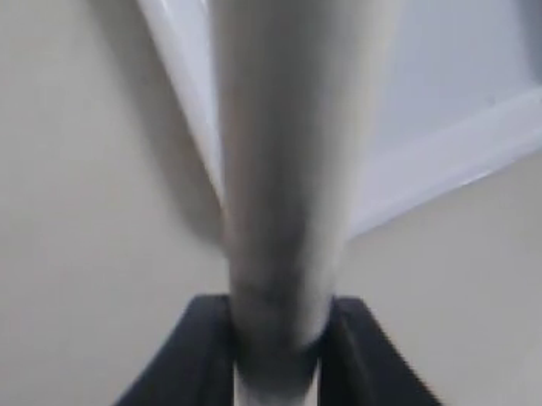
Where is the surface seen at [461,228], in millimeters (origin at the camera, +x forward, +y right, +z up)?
(258, 65, -9)

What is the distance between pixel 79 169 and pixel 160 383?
0.434 feet

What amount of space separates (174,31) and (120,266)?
0.234ft

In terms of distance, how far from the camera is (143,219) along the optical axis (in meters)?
0.222

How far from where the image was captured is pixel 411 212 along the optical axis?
250 millimetres

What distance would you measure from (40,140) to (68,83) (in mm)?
17

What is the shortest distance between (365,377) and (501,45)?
0.172 meters

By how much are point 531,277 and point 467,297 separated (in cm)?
2.6

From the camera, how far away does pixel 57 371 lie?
0.759ft

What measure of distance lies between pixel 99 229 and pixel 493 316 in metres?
0.145

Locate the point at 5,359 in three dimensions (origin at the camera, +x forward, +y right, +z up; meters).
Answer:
(0.225, -0.077, -0.045)

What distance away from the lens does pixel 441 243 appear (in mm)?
258

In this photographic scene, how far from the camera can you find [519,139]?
0.818 ft

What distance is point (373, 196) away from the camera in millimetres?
240

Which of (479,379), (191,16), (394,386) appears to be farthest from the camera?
(479,379)

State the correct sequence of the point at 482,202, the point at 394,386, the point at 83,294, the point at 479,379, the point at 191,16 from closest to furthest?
the point at 394,386 → the point at 191,16 → the point at 83,294 → the point at 482,202 → the point at 479,379

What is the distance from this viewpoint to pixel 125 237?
0.730 feet

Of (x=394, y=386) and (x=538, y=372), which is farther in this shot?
(x=538, y=372)

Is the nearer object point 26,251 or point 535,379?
point 26,251

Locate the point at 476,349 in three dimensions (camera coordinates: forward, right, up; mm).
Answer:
(280, 75, -53)

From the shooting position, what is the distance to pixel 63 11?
19.5 centimetres

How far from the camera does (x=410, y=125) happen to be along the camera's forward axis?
23.6 cm

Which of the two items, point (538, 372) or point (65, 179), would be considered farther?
point (538, 372)
